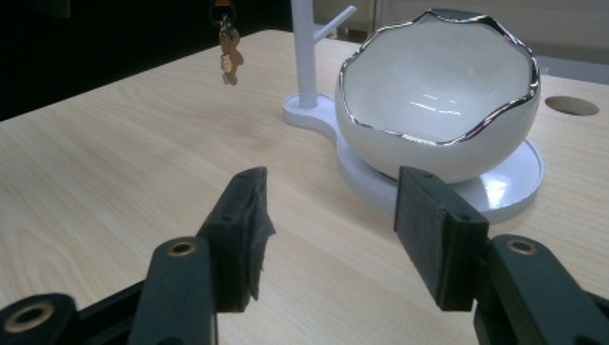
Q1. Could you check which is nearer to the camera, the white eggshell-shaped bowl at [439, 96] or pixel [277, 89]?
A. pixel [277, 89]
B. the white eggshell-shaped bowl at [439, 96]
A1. B. the white eggshell-shaped bowl at [439, 96]

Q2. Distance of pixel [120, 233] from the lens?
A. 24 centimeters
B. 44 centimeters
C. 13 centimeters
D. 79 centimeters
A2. A. 24 centimeters

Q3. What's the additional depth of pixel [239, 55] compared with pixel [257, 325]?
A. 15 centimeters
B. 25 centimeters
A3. A. 15 centimeters

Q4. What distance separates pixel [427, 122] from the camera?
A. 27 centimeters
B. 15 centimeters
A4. A. 27 centimeters

